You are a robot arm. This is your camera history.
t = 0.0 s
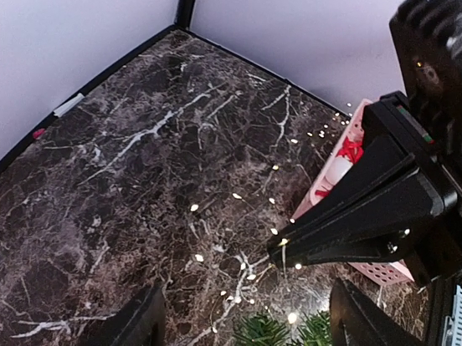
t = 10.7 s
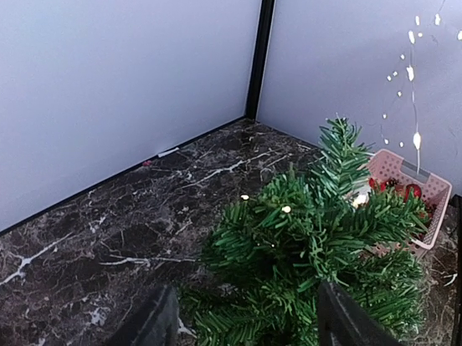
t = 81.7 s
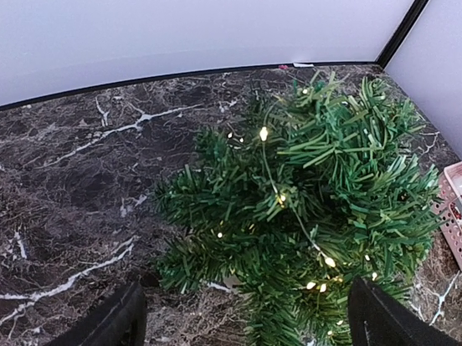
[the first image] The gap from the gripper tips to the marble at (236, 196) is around 322 mm.
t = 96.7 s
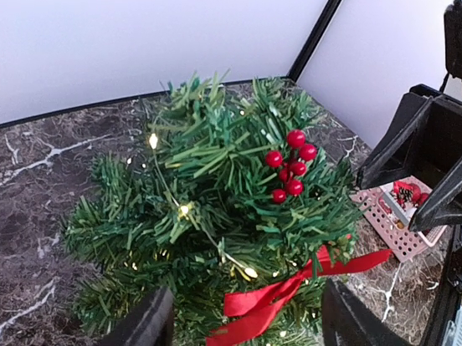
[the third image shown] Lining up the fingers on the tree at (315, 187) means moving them 38 mm right and 5 mm up.
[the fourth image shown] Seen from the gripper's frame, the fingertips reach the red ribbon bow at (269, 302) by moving 12 mm right, 41 mm down and 27 mm forward.
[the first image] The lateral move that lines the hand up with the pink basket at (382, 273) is 202 mm right.
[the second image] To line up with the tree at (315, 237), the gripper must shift right.
